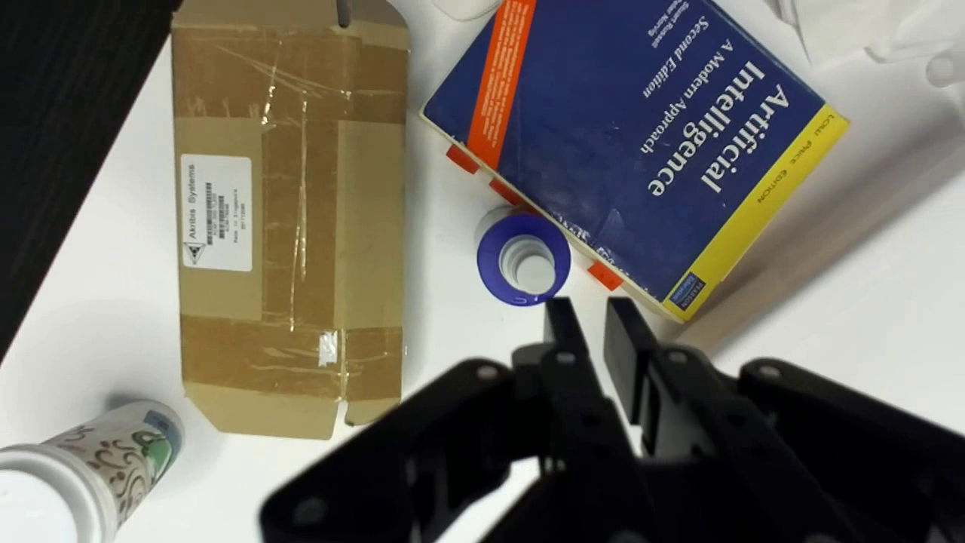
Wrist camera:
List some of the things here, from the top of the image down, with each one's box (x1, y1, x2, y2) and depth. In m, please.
- brown cardboard box: [173, 0, 409, 438], 0.351 m
- blue book: [423, 0, 848, 321], 0.388 m
- white paper cup: [0, 401, 183, 543], 0.319 m

